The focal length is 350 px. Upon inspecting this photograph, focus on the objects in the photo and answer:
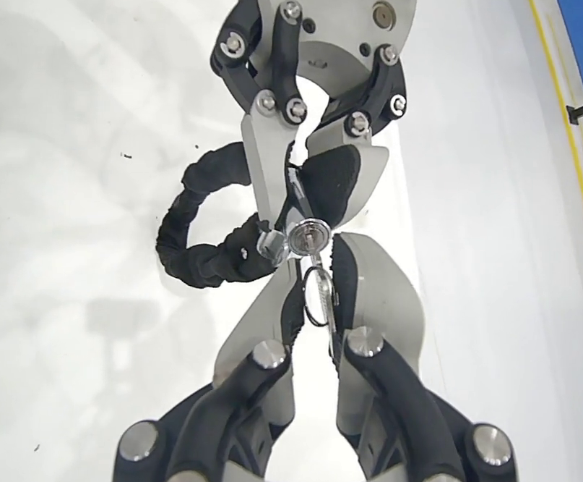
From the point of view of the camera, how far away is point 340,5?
0.479 ft

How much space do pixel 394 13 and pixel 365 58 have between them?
27mm

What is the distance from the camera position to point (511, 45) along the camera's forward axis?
2137 millimetres

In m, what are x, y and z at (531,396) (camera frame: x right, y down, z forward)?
(1.236, 0.815, 1.621)

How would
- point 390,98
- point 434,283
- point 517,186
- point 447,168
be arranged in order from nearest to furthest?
point 390,98 < point 434,283 < point 447,168 < point 517,186

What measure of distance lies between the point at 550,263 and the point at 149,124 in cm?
229.4

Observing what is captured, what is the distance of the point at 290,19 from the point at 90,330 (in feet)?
1.227

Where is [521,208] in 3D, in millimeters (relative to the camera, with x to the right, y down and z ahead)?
(1311, -187, 1883)

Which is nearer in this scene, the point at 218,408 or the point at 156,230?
the point at 218,408

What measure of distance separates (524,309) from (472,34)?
5.229ft

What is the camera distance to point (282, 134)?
152 millimetres

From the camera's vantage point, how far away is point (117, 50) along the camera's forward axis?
17.53 inches

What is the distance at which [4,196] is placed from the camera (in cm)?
37.0

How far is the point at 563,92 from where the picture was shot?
235.1cm

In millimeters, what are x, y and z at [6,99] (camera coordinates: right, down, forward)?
(-302, -148, 384)

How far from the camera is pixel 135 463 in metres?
0.068

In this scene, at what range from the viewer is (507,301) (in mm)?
1674

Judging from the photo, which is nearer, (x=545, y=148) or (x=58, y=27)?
(x=58, y=27)

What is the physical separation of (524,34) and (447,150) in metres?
1.419

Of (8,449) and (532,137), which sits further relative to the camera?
(532,137)

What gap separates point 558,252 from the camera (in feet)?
6.533

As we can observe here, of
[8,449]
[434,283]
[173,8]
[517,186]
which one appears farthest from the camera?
[517,186]
